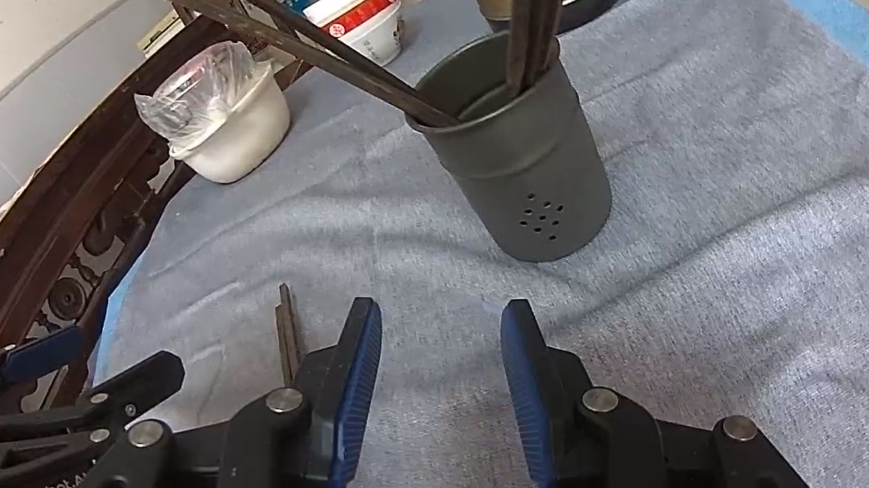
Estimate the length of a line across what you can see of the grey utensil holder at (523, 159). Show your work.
Actual size ≈ 12.3 cm
Edges: (458, 50), (594, 236)
Size in the image = √((594 − 458)² + (236 − 50)²) = 230 px
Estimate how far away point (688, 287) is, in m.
0.180
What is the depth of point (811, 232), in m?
0.163
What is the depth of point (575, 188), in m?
0.222
